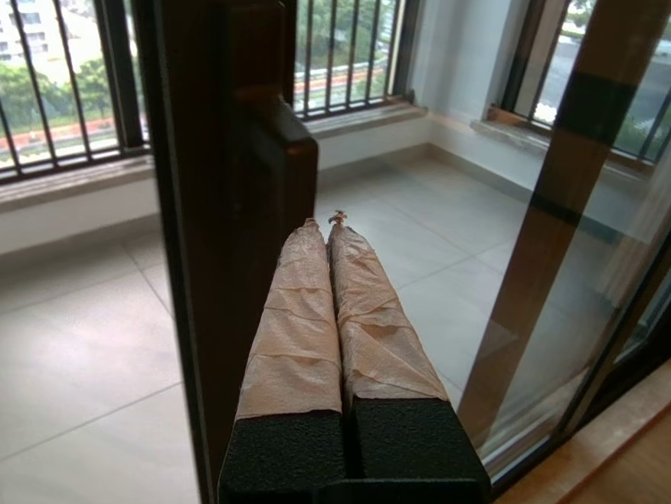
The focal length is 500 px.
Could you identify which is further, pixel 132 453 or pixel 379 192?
pixel 379 192

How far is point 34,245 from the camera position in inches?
64.06

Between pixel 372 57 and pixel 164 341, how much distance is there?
5.463 feet

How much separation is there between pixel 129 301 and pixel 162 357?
0.271 meters

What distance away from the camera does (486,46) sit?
96.33 inches

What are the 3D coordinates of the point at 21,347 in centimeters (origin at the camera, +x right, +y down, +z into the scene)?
(-95.2, 28.8, 141.1)

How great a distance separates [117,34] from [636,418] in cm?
201.6

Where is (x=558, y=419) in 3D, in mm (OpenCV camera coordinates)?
(546, 415, 1281)

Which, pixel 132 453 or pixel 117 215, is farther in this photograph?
pixel 117 215

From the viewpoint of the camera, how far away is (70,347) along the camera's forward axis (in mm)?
1439

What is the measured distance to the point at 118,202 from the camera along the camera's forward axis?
5.772 ft

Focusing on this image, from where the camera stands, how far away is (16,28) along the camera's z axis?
1.440 meters

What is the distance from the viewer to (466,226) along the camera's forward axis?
7.703ft

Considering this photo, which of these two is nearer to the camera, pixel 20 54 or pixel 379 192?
pixel 20 54

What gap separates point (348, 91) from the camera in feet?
7.976

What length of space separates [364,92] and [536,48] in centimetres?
77.5

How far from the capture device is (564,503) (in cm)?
129.4

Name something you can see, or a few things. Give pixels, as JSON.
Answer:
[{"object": "handle", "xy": [273, 161]}]
